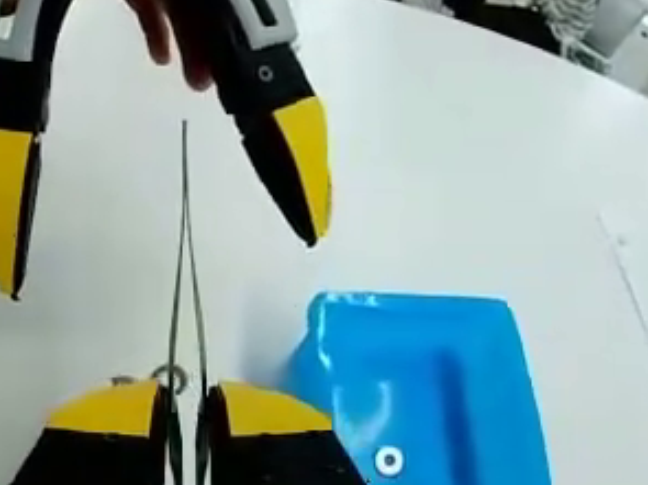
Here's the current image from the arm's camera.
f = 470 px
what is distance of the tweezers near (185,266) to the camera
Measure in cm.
Maybe 26.6 cm.
